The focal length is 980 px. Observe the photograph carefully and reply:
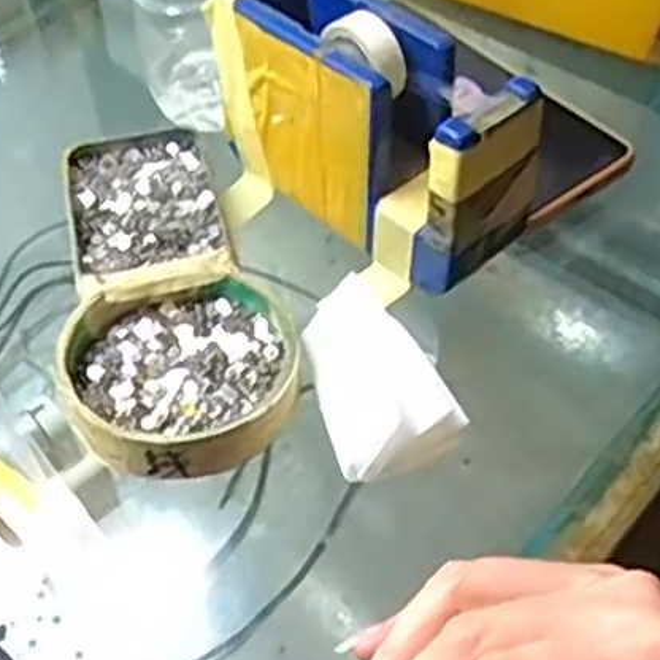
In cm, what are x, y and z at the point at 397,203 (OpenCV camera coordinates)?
(2.6, -4.8, 37.4)

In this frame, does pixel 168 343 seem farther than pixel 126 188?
No

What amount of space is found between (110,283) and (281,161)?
0.092m

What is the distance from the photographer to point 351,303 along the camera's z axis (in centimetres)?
34.8

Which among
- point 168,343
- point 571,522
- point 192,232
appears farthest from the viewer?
point 192,232

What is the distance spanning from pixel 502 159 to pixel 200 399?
136 millimetres

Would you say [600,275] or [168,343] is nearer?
[168,343]

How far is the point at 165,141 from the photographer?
1.433 ft

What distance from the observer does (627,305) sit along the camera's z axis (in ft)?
1.975

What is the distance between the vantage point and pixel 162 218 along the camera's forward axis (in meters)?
0.402

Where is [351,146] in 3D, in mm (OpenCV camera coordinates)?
(8, -69, 367)

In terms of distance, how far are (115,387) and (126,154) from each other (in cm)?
13.0

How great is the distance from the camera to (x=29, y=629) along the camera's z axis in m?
0.287

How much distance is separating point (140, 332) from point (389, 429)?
0.342 ft

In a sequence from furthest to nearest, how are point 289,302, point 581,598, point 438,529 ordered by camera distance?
point 289,302 > point 438,529 > point 581,598

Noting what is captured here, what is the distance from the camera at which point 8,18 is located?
2.530 ft

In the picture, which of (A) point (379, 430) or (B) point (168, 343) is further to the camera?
(B) point (168, 343)

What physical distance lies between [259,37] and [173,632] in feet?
0.873

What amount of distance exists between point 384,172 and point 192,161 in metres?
0.101

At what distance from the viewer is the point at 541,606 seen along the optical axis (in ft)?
0.828

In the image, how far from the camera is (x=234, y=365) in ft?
1.145

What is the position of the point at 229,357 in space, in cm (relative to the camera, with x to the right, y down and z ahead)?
(-3.6, 1.0, 35.2)

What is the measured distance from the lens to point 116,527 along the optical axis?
47.1 centimetres
